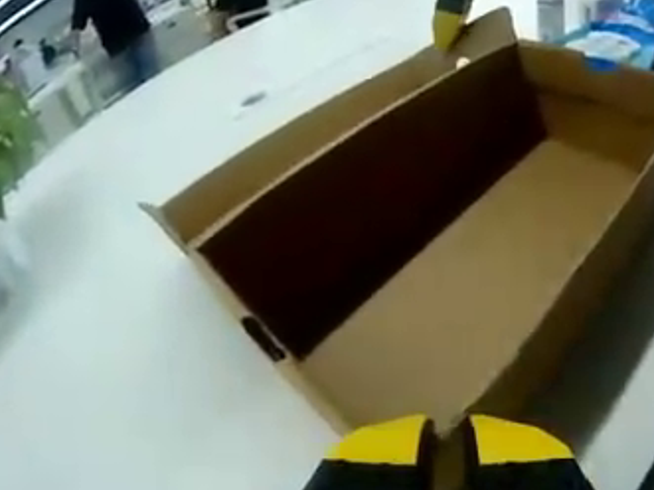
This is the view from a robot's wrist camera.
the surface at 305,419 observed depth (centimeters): 22.4
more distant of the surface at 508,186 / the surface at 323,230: surface at 508,186
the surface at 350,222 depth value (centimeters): 25.9
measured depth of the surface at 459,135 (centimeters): 28.5
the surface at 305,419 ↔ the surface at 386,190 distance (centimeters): 15.0
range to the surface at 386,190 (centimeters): 26.6
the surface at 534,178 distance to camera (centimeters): 29.1
